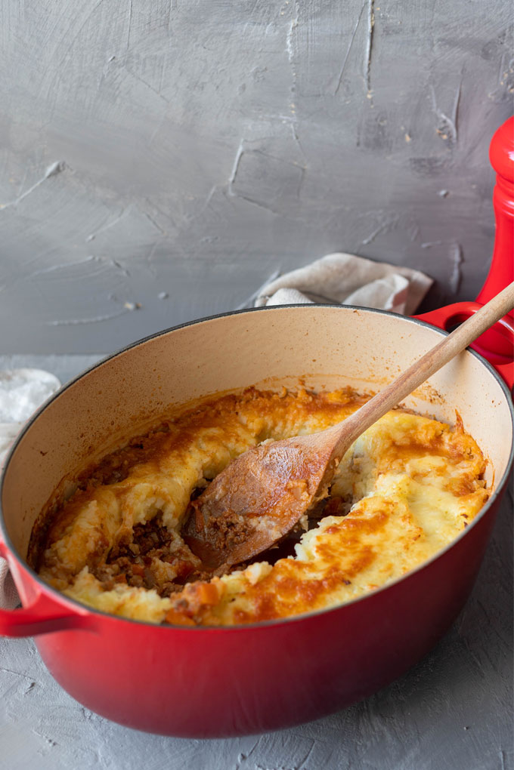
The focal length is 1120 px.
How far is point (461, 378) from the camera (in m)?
0.68
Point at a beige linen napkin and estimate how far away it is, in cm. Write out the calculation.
Location: (349, 284)
Opposite edges: (263, 286), (431, 284)
Size in the image = √((431 − 263)² + (286 − 284)²) = 168 px
Real size ≈ 12.3 cm
Depth = focal length × real size / size in the image = 1120 × 12.3 / 168 = 82.0 cm
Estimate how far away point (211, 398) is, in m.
0.73
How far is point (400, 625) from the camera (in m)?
0.54
